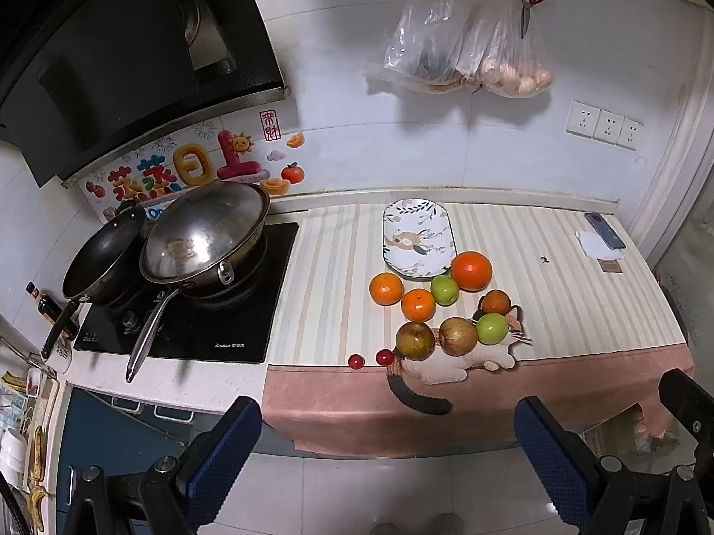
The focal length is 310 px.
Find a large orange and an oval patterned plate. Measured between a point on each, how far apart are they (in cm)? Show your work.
Large orange: pixel (471, 270), depth ≈ 57.6 cm
Oval patterned plate: pixel (417, 236), depth ≈ 71.1 cm
Gap in the image plane ≈ 13.2 cm
Depth gap = 71.1 - 57.6 = 13.5 cm
Distance = √(gap in the image plane² + depth gap²) = √(13.2² + 13.5²) = 18.9 cm
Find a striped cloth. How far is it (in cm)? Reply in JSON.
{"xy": [534, 289], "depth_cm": 61.6}
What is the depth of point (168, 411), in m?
0.541
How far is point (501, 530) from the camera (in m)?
0.914
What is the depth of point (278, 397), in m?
0.499
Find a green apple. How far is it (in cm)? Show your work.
Location: (444, 289)
Edge pixels: (438, 275), (451, 305)
Size in pixels = √((451 - 438)² + (305 - 275)²) = 33 px
True size ≈ 6.2 cm
Distance from the camera = focal length · true size / size in pixels = 310 · 6.2 / 33 = 58.2 cm
